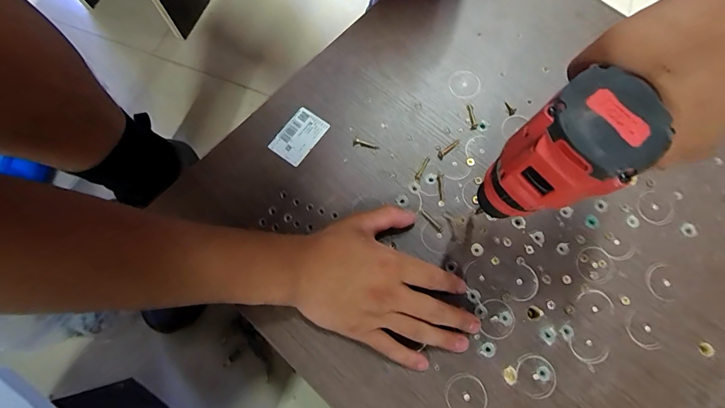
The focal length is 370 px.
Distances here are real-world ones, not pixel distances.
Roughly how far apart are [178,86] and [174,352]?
473 mm

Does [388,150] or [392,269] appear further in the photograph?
[388,150]

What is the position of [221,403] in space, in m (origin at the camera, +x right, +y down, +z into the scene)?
(-0.197, 0.280, 0.519)

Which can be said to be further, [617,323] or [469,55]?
[469,55]

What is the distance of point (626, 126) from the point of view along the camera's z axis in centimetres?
17.4

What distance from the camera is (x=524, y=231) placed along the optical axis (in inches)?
14.55

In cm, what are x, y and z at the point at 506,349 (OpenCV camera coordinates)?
(13.2, 13.4, 34.0)

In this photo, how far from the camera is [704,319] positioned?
1.136 ft

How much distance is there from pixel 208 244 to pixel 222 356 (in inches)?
13.43

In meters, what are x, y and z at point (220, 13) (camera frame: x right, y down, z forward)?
(-0.277, -0.370, 0.721)

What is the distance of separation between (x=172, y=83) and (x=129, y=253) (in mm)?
572

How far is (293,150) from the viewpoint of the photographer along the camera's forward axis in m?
0.398

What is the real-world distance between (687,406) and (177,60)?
0.843m

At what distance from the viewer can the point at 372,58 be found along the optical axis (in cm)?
43.1

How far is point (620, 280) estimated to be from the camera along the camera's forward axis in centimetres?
35.7

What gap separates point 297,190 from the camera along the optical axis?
15.19 inches

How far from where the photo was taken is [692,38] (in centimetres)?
17.0

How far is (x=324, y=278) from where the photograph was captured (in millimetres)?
311

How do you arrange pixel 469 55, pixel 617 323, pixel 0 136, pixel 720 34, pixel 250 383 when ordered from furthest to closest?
pixel 250 383 > pixel 469 55 > pixel 617 323 > pixel 0 136 > pixel 720 34

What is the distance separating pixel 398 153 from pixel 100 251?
0.902 feet

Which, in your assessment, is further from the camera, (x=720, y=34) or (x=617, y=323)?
(x=617, y=323)

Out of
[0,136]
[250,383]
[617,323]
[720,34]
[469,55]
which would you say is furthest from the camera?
[250,383]

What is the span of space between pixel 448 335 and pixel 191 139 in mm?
527
